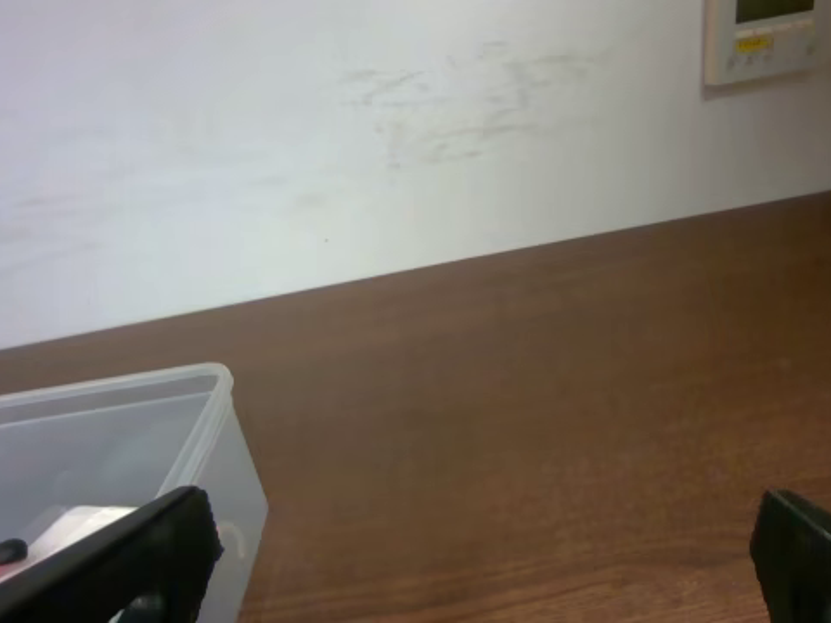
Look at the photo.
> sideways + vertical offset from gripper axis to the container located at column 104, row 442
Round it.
The gripper should go 0.21 metres to the left and 0.13 metres down.
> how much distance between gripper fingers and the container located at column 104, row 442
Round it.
Something like 0.30 metres.
